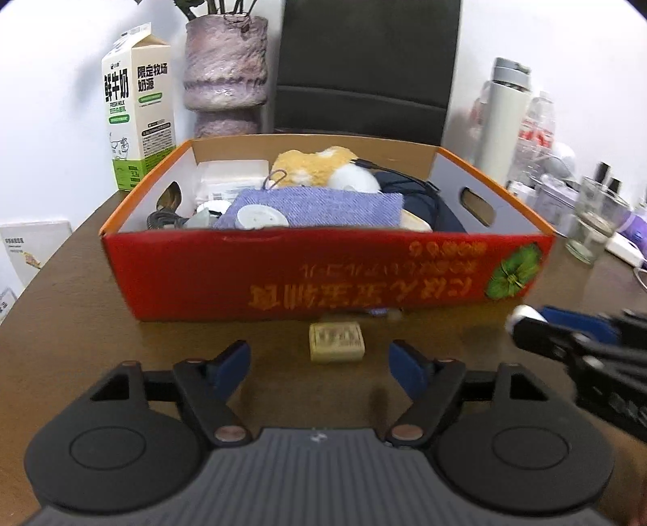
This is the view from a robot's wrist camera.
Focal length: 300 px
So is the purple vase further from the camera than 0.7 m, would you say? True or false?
False.
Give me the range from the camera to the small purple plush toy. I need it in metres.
I'd need a view that shows the small purple plush toy, and this one doesn't.
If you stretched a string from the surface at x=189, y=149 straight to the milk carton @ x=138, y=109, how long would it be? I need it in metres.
The distance is about 0.093 m.
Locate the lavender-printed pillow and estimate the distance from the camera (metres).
No lavender-printed pillow in view, so I can't say.
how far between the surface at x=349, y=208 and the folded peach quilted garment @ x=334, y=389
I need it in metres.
I can't answer that: there isn't a folded peach quilted garment in the photo.
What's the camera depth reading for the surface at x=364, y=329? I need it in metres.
Close to 0.195 m.
